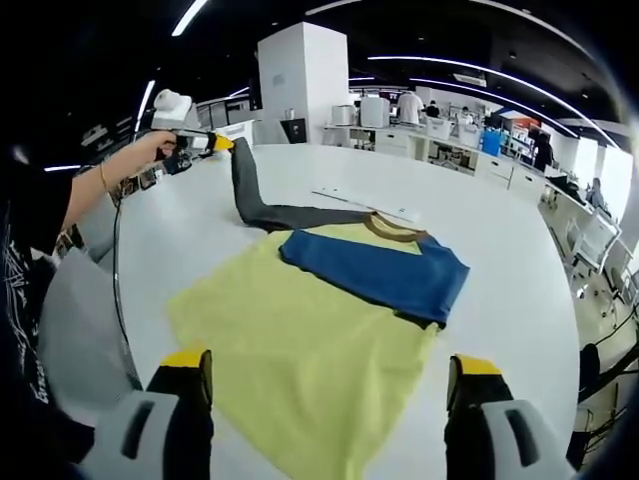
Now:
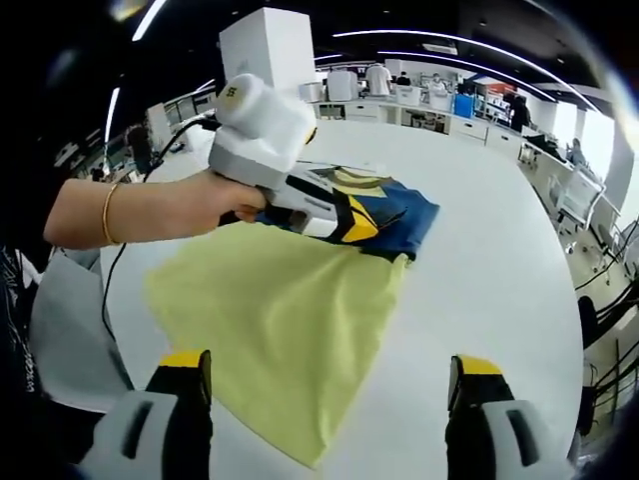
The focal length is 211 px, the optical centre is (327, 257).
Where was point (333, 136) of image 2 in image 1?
[366, 170]
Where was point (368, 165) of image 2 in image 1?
[404, 213]
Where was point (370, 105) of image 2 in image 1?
[401, 135]
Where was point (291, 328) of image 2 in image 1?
[325, 386]
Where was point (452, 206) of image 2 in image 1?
[480, 264]
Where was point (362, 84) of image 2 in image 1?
[393, 110]
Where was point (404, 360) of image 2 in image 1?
[423, 421]
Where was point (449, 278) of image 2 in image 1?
[471, 346]
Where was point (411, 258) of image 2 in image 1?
[441, 327]
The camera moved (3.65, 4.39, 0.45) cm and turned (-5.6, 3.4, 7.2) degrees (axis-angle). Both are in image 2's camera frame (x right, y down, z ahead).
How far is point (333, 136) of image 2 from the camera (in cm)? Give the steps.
Same point in image 1: (366, 170)
Lens distortion: too large to triangulate
Depth ~ 67.4 cm
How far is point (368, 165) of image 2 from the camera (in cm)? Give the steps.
Same point in image 1: (404, 213)
Lens distortion: too large to triangulate
Depth ~ 45.2 cm
